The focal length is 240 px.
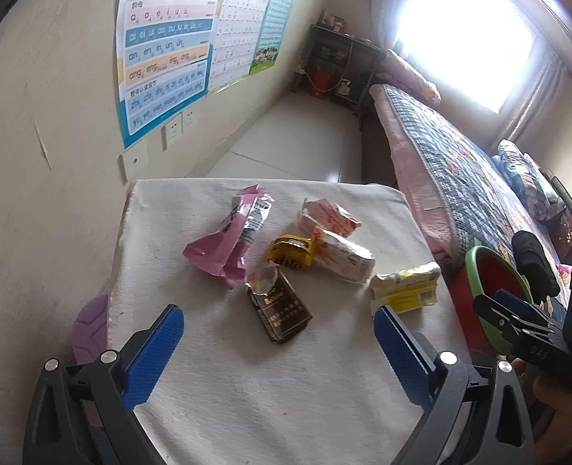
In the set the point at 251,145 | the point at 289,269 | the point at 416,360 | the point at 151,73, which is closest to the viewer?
the point at 416,360

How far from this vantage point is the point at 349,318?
0.951ft

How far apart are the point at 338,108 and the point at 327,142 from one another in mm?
800

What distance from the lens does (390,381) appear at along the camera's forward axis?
0.246 m

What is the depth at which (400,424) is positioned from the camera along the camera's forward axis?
20.8cm

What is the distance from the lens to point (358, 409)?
0.216 meters

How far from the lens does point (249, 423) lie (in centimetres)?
18.3

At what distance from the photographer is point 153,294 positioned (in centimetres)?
23.6

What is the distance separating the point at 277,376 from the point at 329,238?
180 mm

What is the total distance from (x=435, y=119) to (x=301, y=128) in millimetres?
945

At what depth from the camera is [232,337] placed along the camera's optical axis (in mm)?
237

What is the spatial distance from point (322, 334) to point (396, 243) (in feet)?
0.758

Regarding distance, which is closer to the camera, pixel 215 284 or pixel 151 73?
pixel 215 284

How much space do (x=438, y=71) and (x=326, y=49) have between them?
1199 millimetres

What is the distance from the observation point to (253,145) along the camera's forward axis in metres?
1.239

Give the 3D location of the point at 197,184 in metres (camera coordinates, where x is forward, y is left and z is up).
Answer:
(0.356, 0.140, 0.077)

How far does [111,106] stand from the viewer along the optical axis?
0.336 metres

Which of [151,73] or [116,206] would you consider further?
[116,206]

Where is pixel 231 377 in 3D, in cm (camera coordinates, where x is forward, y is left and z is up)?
(21.0, 5.6, -15.1)

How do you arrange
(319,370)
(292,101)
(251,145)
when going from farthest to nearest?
(292,101), (251,145), (319,370)

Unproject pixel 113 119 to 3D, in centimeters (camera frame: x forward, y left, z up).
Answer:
(36.2, 36.3, 24.6)

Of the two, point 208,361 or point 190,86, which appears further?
point 190,86

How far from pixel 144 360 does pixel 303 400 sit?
214 mm
